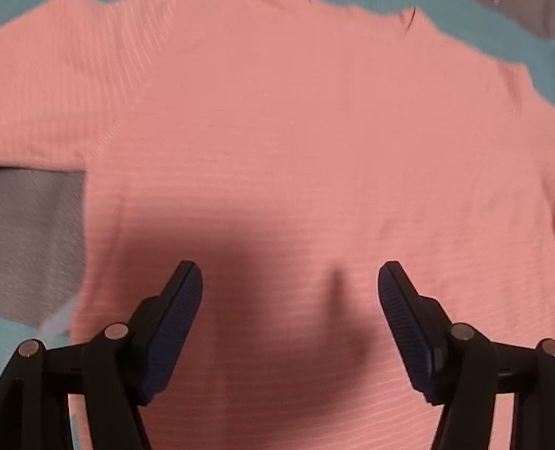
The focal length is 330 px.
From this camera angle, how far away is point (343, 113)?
19.3cm

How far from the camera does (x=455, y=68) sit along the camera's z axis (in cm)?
23.9

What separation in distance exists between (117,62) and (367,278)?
19.7 cm

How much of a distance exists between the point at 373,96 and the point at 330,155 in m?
0.066

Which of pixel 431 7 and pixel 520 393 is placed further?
pixel 431 7

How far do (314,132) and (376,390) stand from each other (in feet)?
0.487

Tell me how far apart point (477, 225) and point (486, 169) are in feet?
0.156

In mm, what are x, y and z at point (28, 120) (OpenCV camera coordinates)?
(-148, -55, 143)

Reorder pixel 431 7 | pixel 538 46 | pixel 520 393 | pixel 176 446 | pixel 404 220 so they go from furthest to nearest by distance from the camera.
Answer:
pixel 538 46 > pixel 431 7 > pixel 404 220 > pixel 176 446 > pixel 520 393

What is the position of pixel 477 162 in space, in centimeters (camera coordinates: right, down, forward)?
(14.9, -4.3, 20.7)

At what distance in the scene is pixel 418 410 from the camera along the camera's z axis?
0.494 feet

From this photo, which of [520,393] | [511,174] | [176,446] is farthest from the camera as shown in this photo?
[511,174]

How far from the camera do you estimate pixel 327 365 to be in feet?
0.492

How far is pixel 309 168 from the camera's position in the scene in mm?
177

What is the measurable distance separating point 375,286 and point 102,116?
17.7cm

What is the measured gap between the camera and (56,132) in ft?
0.482

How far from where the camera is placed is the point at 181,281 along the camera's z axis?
9.7 centimetres

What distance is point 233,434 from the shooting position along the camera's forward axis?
130 millimetres

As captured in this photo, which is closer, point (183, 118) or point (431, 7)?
point (183, 118)

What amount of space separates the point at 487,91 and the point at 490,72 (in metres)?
0.043

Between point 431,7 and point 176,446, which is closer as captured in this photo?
point 176,446

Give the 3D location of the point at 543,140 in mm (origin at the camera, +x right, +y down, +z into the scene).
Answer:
(272, -77, 244)

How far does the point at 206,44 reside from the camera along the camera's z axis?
188 millimetres
